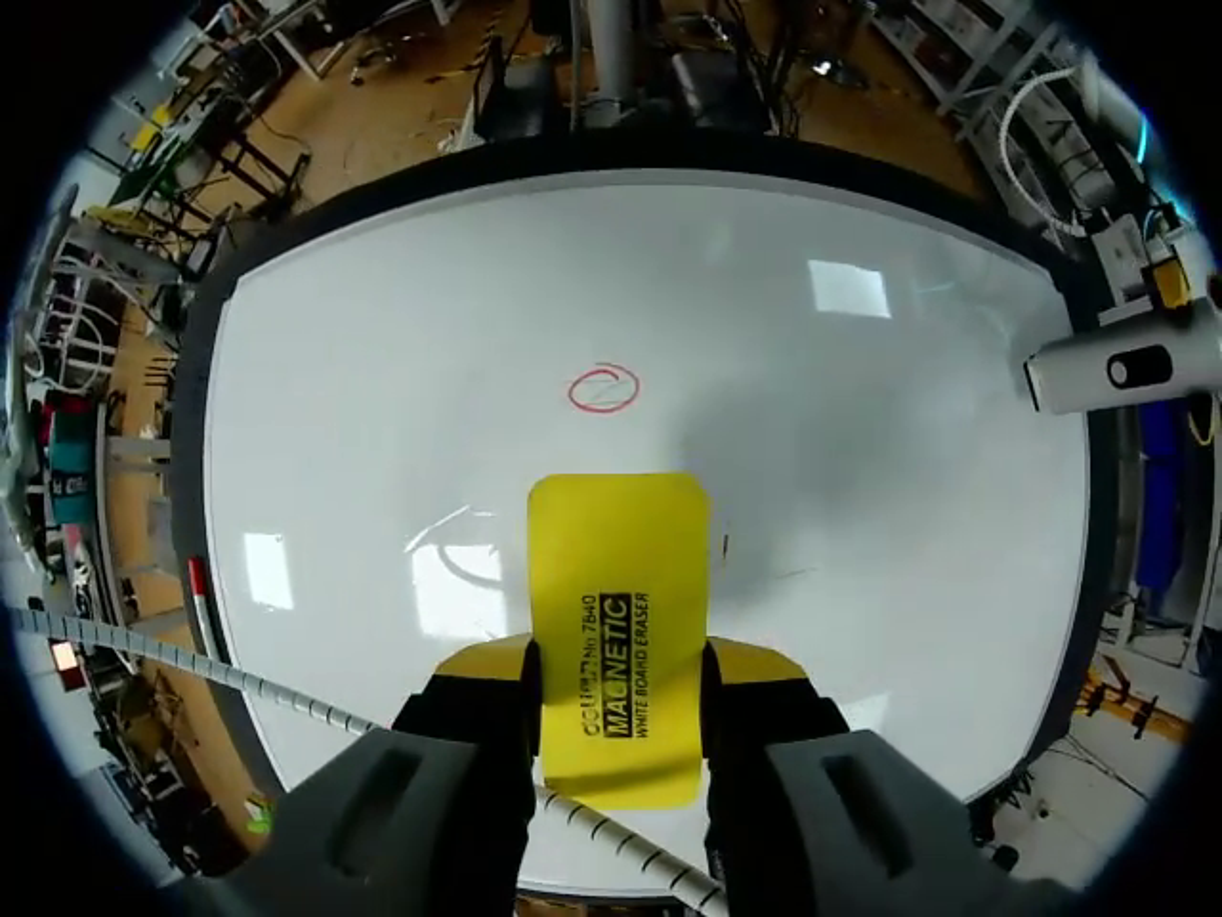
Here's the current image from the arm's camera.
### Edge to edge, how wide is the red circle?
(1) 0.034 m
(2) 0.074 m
(1) 0.034 m

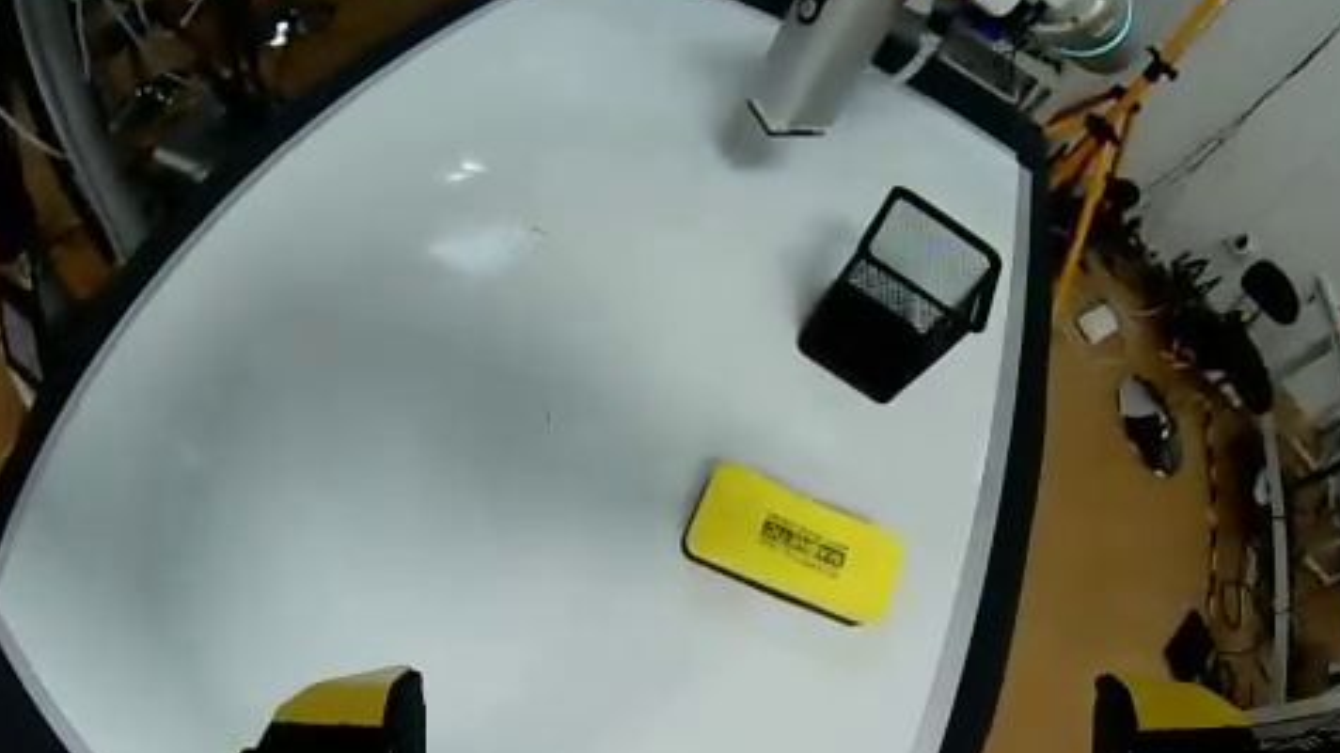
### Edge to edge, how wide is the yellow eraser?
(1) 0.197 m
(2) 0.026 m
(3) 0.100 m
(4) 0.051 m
(4) 0.051 m

